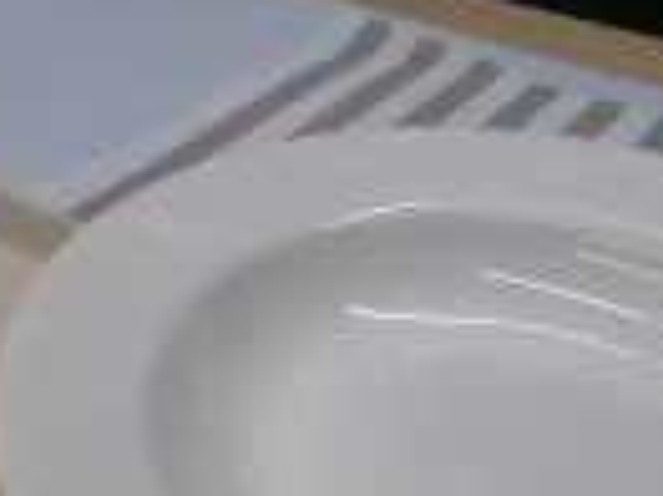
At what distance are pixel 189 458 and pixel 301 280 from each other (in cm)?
6.5

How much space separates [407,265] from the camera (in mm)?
279

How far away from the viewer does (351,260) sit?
10.78 inches

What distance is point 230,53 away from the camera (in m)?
0.43

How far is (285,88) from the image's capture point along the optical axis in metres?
0.41

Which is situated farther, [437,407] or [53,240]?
[53,240]

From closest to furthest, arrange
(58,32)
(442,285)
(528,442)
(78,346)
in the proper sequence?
(78,346)
(528,442)
(442,285)
(58,32)

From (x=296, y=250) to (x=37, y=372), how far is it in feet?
0.27

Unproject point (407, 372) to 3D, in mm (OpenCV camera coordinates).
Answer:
(17, 29, 262)

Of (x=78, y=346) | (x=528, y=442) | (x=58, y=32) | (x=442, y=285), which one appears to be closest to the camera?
(x=78, y=346)

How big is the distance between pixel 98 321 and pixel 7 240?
0.08m

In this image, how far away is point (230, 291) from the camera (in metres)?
0.25

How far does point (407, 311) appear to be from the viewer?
275 mm

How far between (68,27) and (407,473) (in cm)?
27.3

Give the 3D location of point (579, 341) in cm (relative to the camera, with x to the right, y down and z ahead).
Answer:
(5.7, 2.3, 27.5)

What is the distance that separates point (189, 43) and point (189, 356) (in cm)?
23.0

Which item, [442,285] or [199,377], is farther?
[442,285]

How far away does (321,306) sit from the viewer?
266 millimetres

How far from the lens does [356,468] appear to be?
23.4 centimetres

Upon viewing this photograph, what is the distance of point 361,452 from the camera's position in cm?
23.8

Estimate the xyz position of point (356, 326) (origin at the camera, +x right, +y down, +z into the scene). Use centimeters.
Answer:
(0.5, 1.9, 26.8)

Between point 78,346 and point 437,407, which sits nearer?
point 78,346

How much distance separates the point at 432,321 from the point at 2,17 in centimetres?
25.7
